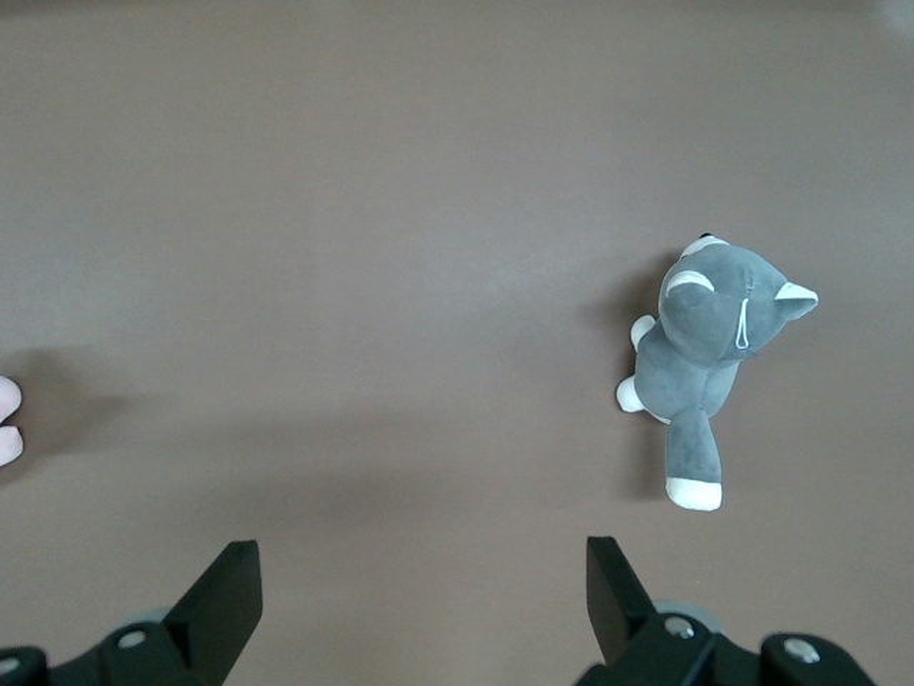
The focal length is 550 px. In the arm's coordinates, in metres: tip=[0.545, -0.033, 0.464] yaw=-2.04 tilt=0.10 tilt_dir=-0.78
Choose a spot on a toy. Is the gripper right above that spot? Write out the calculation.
Toy: pixel (729, 300)
Going straight down, the gripper lands at: (434, 390)
Error right in the image ≈ 0.266 m
Error up in the image ≈ 0.091 m
Image right, in the arm's axes = (cos(yaw), sin(yaw)) = (cos(-2.04), sin(-2.04)) = (-0.452, -0.892)
Image up, in the arm's axes = (-sin(yaw), cos(yaw)) = (0.892, -0.452)
Move = error right · image right + error up · image up = 0.266 · (-0.452, -0.892) + 0.091 · (0.892, -0.452) = (-0.039, -0.278) m
Target = tip + move = (0.545, -0.033) + (-0.039, -0.278) = (0.506, -0.311) m
Length of the move = √((-0.039)² + (-0.278)²) = 0.281 m
Lined up (within 0.02 m)? 0.281 ≥ 0.02, so no
